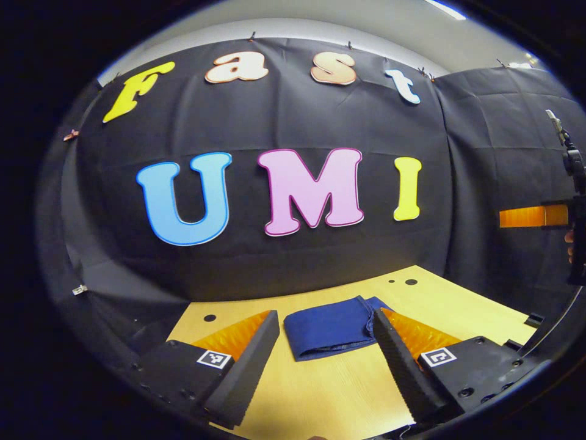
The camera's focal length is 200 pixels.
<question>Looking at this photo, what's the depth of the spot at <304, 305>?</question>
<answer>About 0.649 m.</answer>
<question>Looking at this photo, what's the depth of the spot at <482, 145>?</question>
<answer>About 0.498 m.</answer>
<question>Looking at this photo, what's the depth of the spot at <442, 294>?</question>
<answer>About 0.512 m.</answer>
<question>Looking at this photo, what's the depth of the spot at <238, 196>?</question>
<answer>About 0.555 m.</answer>
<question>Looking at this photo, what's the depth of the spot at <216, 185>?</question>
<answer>About 0.538 m.</answer>
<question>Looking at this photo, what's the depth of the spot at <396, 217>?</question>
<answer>About 0.672 m.</answer>
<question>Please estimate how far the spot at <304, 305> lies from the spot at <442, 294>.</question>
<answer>About 0.525 m.</answer>
